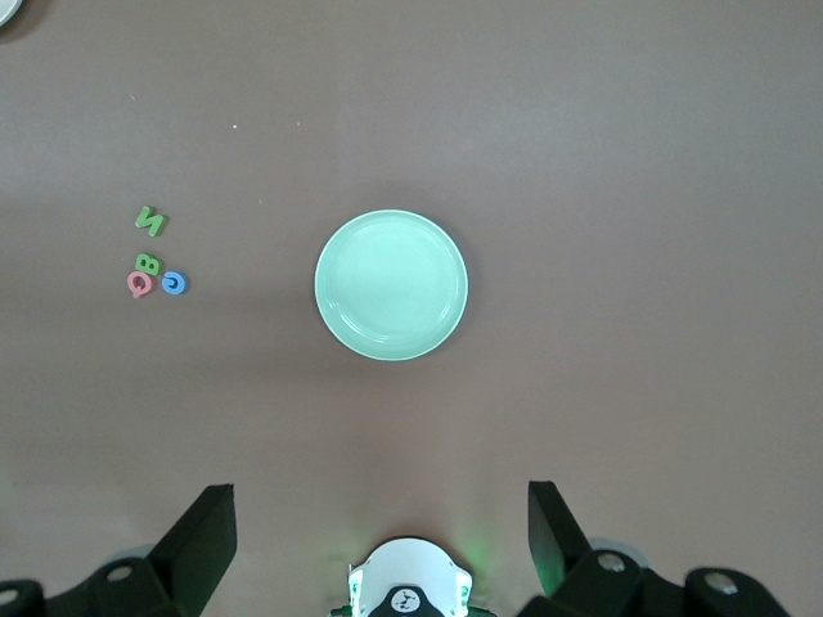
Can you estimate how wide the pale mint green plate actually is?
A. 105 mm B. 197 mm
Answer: B. 197 mm
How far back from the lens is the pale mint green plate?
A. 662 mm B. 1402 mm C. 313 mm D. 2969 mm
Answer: A. 662 mm
